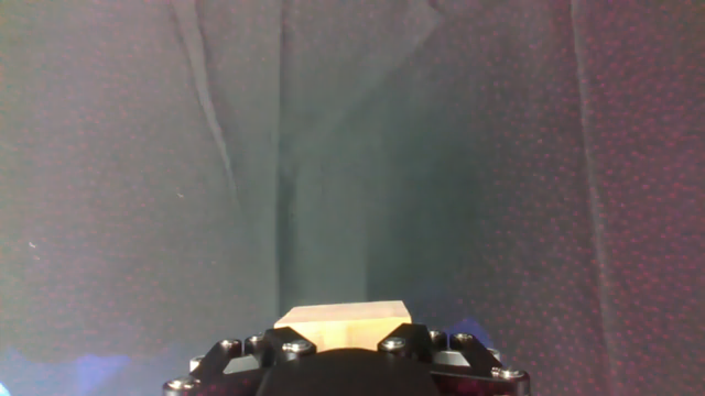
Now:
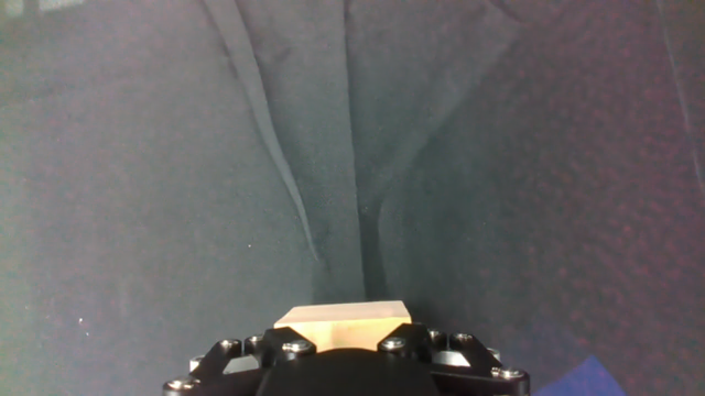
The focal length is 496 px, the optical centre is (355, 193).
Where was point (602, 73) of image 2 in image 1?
[512, 65]
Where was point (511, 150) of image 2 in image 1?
[424, 129]
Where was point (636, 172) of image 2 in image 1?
[531, 155]
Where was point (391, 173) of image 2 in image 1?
[316, 143]
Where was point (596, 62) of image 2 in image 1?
[508, 55]
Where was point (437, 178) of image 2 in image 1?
[356, 151]
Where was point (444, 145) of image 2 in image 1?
[365, 122]
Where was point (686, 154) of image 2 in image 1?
[579, 143]
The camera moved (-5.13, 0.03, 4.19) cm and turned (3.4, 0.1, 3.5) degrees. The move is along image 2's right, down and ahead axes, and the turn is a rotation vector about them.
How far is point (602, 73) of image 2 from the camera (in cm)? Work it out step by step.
Match in image 1: (512, 65)
Lens distortion: small
Corrected for the turn = (512, 65) rotated by (-3.4, -0.1, -3.5) degrees = (502, 87)
Shift in x = 502 - 602 = -100 px
Pixels from centre = 502 - 355 = 147 px
Depth = (focal length * move right - pixels from centre * move ahead) / shift = (496 * (-5.13) - 147 * 4.19) / (-100) = (-2544.48 - 615.93) / (-100) = -3160.41 / (-100) = 31.6 cm
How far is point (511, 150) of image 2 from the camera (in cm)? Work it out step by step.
Match in image 1: (424, 129)
Lens distortion: small
Corrected for the turn = (424, 129) rotated by (-3.4, -0.1, -3.5) degrees = (420, 155)
Shift in x = 420 - 511 = -91 px
Pixels from centre = 420 - 355 = 65 px
Depth = (focal length * move right - pixels from centre * move ahead) / shift = (496 * (-5.13) - 65 * 4.19) / (-91) = (-2544.48 - 272.35) / (-91) = -2816.83 / (-91) = 31.0 cm
